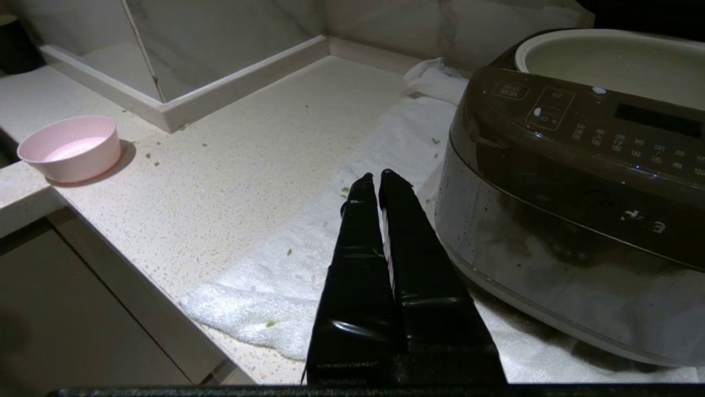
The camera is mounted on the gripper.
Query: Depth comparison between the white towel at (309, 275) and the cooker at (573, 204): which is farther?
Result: white towel
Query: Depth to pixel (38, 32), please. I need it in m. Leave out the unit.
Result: 0.745
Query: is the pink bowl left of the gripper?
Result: yes, it's on the left
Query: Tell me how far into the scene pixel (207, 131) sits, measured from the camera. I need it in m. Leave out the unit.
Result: 0.585
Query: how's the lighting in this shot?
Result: dim and uneven, darker at the edges
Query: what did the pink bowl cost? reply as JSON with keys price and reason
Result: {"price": null, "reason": "can't tell the price from a photo"}
